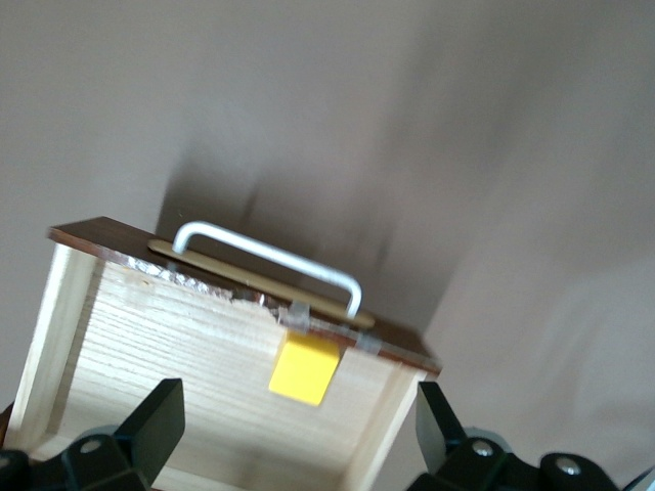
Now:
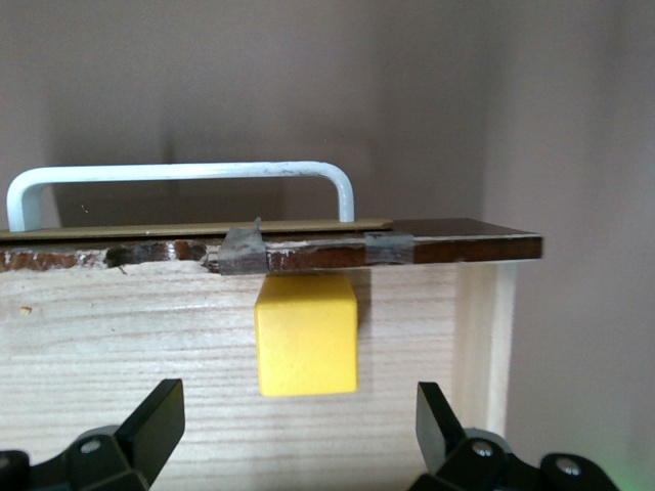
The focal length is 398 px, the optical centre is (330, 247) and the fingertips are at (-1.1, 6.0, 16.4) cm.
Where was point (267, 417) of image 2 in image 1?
[254, 398]
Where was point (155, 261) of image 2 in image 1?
[248, 302]
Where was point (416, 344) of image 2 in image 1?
[359, 388]
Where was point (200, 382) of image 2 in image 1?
[225, 362]
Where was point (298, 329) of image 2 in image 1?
[303, 362]
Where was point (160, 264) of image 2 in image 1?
[250, 304]
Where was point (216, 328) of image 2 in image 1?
[250, 336]
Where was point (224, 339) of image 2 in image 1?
[251, 343]
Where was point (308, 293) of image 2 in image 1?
[316, 345]
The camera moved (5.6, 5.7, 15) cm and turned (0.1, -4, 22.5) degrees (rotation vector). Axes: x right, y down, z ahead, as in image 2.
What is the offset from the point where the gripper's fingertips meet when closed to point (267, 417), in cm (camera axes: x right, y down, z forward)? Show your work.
Same point in image 1: (254, 398)
Lens distortion: small
Without the rotation = (254, 398) rotated by (-0.1, 4, -22.5) degrees = (345, 410)
Disparity in x = 345 − 267 = 78 px
Pixels from centre = 345 − 330 = 15 px
Depth = (focal length × move right − pixels from centre × move ahead) / disparity = (398 × 5.6 − 15 × 15) / 78 = (2228.8 − 225) / 78 = 2003.8 / 78 = 25.7 cm
Right of the camera ≈ -4.0 cm
Down from the camera ≈ 11.1 cm
From the fingertips = (right, down, depth) − fingertips = (-4.0, 11.1, 25.7) − (-1.1, 6.0, 16.4) = (-2.9, 5.1, 9.3) cm
Between the fingers? no
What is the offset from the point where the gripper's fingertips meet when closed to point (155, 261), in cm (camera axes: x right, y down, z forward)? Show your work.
Same point in image 1: (248, 302)
Lens distortion: small
Without the rotation = (248, 302) rotated by (-0.1, 4, -22.5) degrees = (303, 324)
Disparity in x = 303 − 155 = 148 px
Pixels from centre = 303 − 330 = -27 px
Depth = (focal length × move right − pixels from centre × move ahead) / disparity = (398 × 5.6 − (-27) × 15) / 148 = (2228.8 − (-405)) / 148 = 2633.8 / 148 = 17.8 cm
Right of the camera = (x − centre x) × depth / focal length = (155 − 330) × 17.8 / 398 = -7.8 cm
Down from the camera = (y − centre y) × depth / focal length = (261 − 247) × 17.8 / 398 = 0.6 cm
From the fingertips = (right, down, depth) − fingertips = (-7.8, 0.6, 17.8) − (-1.1, 6.0, 16.4) = (-6.7, -5.4, 1.4) cm
Between the fingers? no
